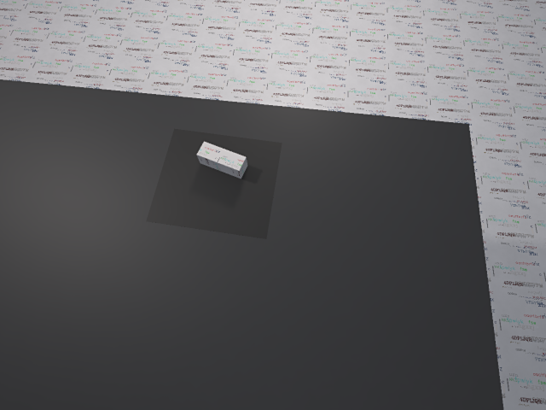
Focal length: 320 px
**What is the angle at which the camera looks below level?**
About 69 deg

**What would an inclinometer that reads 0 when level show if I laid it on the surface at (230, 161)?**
About 0 deg

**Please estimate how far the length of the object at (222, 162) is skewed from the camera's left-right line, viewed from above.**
About 23 deg

